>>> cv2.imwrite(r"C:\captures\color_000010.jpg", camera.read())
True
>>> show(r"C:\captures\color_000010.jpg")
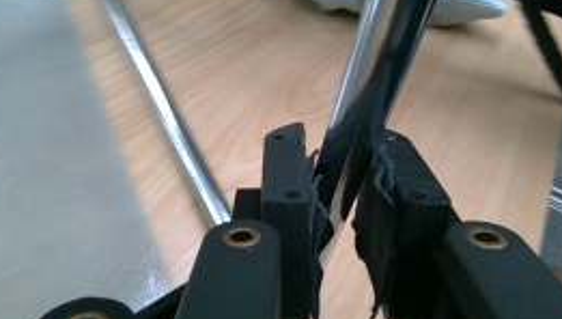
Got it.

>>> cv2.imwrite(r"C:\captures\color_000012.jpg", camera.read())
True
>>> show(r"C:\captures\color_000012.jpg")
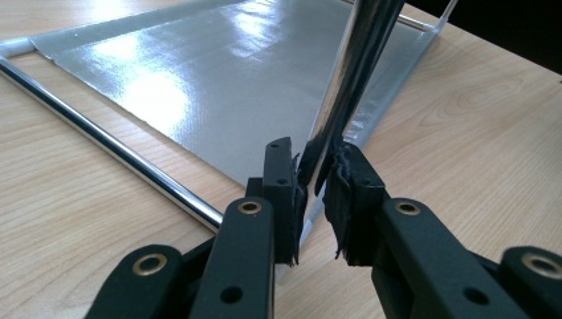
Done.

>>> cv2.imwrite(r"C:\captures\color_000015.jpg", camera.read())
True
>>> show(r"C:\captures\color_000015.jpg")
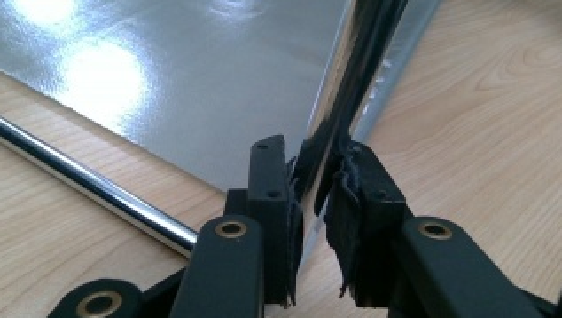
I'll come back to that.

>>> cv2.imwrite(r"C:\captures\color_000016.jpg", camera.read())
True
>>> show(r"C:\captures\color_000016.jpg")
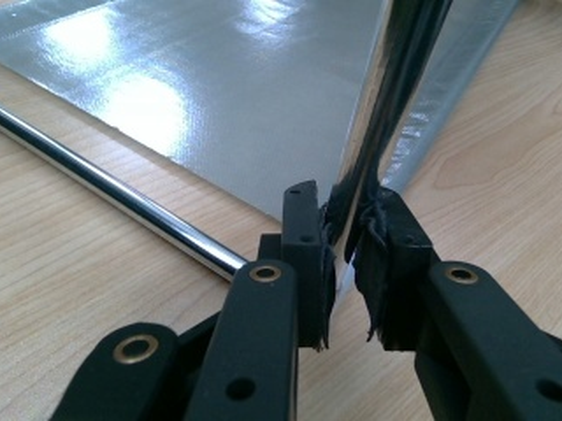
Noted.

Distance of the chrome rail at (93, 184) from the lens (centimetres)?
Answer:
16.4 centimeters
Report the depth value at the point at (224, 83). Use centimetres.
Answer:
22.6 centimeters
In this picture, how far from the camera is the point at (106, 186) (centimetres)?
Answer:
16.2 centimeters
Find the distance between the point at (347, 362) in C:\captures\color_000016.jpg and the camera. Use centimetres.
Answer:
12.4 centimeters
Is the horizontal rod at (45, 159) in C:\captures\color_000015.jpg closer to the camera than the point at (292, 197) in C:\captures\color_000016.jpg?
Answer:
no
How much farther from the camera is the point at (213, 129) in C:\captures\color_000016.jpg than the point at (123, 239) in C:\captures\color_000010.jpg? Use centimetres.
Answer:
3.0 centimeters
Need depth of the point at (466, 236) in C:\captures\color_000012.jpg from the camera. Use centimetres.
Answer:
18.0 centimeters
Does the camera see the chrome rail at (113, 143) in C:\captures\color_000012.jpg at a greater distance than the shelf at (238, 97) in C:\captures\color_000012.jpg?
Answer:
no
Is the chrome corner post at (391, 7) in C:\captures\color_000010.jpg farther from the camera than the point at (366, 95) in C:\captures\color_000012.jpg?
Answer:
no
